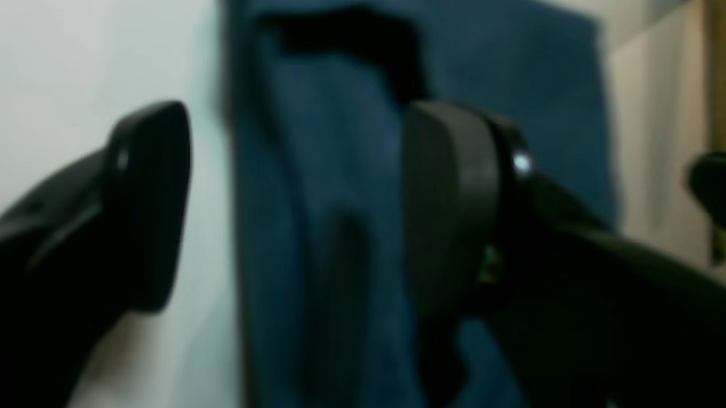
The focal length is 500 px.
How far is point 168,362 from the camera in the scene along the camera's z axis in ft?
0.455

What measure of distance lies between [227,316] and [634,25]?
1.232 feet

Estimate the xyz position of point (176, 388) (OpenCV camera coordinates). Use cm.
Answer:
(-5.3, 5.2, 14.1)

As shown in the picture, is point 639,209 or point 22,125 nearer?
point 22,125

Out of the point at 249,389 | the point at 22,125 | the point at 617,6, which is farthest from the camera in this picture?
the point at 617,6

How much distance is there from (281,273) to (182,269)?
0.029 metres

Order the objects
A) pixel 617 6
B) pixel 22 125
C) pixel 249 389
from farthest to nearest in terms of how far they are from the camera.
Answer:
pixel 617 6
pixel 249 389
pixel 22 125

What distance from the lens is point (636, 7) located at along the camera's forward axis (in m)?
0.389

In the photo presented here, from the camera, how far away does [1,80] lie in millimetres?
105

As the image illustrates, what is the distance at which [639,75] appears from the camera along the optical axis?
39.7 cm

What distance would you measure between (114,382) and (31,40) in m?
0.089

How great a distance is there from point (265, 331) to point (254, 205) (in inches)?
1.48

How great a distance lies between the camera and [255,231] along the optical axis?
5.89 inches

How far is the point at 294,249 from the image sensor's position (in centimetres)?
15.4

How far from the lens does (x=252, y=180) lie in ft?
0.486

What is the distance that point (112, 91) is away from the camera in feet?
0.403

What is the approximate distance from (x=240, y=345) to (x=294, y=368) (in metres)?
0.018

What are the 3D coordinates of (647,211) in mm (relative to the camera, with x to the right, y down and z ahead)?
(216, 4, 415)

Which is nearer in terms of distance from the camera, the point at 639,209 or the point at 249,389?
the point at 249,389

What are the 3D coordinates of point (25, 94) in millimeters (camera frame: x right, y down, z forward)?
(-80, -26, 109)

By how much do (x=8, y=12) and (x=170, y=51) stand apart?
0.040m

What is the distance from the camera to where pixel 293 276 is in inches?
6.09
